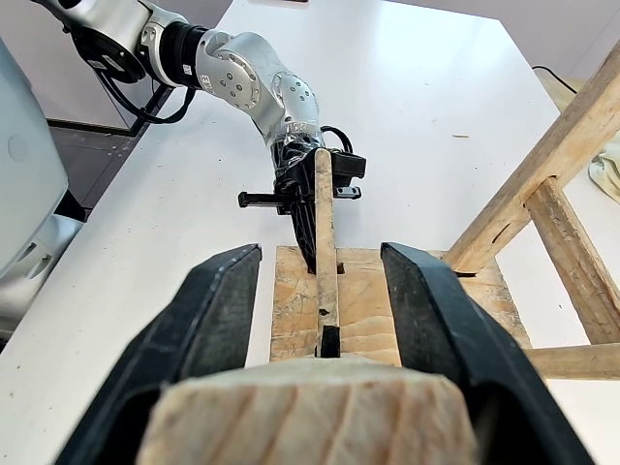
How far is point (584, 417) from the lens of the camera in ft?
0.772

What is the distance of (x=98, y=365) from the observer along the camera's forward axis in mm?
240

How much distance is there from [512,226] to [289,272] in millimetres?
199

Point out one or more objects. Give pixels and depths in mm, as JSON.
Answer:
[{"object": "leg", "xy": [310, 426], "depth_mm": 49}]

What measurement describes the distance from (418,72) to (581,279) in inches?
19.45

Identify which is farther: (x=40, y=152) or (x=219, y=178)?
(x=219, y=178)

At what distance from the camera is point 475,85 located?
1.717ft

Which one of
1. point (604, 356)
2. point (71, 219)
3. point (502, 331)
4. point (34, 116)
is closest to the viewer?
point (502, 331)

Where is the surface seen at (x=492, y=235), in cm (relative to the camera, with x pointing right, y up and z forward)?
(14.9, 0.5, 24.9)

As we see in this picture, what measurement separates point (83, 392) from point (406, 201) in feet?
1.183

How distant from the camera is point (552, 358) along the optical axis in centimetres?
17.7

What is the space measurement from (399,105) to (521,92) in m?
0.236

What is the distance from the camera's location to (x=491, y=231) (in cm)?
24.5

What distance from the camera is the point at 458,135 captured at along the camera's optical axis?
440 mm

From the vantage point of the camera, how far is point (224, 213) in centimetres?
33.5

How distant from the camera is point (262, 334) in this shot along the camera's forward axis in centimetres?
26.0

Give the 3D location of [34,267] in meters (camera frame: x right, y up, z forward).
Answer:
(-0.259, -0.024, 0.269)

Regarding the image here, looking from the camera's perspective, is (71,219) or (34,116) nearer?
(34,116)
